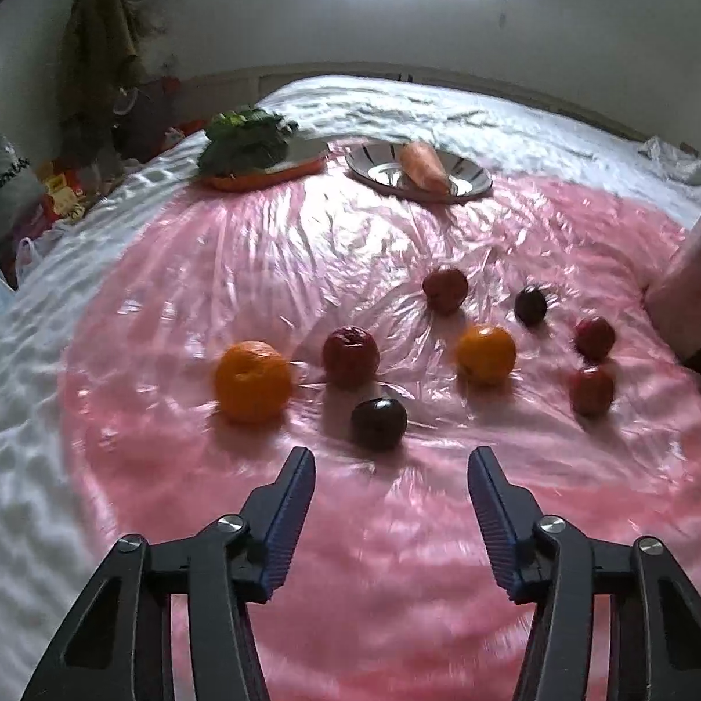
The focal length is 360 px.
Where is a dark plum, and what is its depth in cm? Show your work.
Position in the image: (379, 423)
Edges: (350, 424), (407, 424)
Size in pixels = 407 - 350 = 57 px
Actual size ≈ 2.9 cm
Distance from the camera = focal length * actual size / size in pixels = 360 * 2.9 / 57 = 18.3 cm
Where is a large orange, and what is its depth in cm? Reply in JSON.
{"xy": [252, 382], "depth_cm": 17.2}
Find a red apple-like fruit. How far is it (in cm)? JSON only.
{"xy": [350, 354], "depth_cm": 19.4}
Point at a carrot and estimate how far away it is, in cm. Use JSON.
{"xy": [425, 166], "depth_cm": 35.4}
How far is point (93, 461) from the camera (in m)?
0.140
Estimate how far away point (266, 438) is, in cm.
17.3
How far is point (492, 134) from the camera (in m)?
0.621
